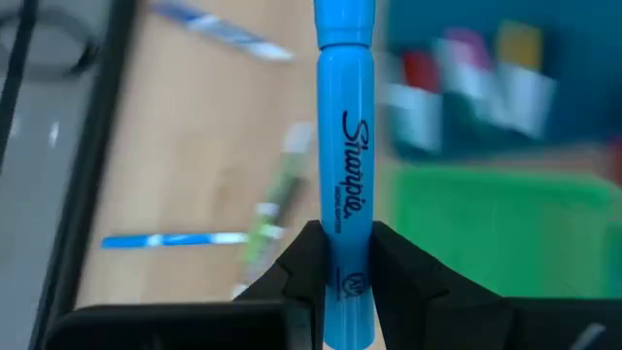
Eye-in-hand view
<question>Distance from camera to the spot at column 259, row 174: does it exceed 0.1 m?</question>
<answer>Yes.</answer>
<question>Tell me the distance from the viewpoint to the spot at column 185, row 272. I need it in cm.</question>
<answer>Close to 28.3 cm.</answer>
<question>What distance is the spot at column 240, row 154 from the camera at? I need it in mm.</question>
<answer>I'd say 282 mm.</answer>
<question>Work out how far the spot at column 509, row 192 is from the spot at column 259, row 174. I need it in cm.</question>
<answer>Roughly 21.1 cm in a straight line.</answer>
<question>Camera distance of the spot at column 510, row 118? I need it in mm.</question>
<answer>Looks like 256 mm.</answer>
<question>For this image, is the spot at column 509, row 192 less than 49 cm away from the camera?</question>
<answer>Yes.</answer>
